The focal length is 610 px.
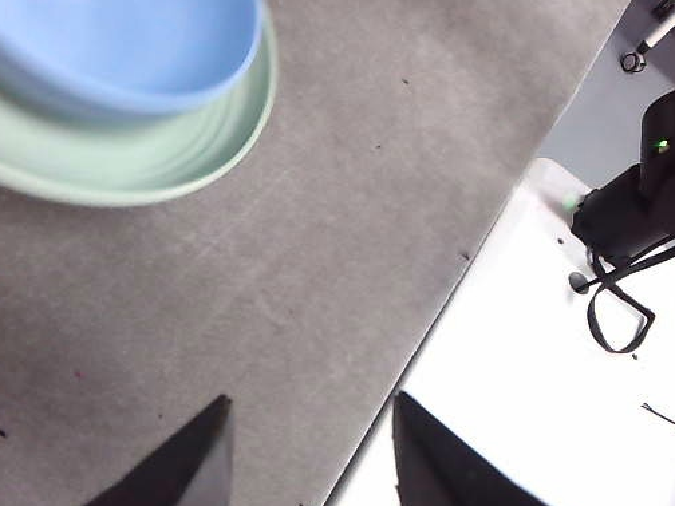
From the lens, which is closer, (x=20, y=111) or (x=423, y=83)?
(x=20, y=111)

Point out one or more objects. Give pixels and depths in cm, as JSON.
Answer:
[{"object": "bowl", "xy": [93, 18], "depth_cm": 33.5}, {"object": "plate", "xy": [79, 159], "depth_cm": 32.0}]

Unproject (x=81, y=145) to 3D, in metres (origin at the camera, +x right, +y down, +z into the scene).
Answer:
(-0.138, -0.058, 0.325)

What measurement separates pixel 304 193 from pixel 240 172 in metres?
0.047

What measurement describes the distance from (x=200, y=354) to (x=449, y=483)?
0.274 meters

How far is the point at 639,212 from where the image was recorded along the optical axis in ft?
1.471

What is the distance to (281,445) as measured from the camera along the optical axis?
33.8cm

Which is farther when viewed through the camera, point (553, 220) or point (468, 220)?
point (553, 220)

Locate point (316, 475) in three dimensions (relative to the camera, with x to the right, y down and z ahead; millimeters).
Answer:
(-12, 125, 338)

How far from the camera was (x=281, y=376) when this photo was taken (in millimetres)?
356

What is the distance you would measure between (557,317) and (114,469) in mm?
328

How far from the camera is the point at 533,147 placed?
0.548m

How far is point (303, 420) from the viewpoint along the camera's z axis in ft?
1.147

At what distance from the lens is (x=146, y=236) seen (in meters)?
0.357

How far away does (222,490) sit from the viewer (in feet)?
0.355

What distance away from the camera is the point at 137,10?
1.149ft

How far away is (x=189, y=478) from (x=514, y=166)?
0.483m
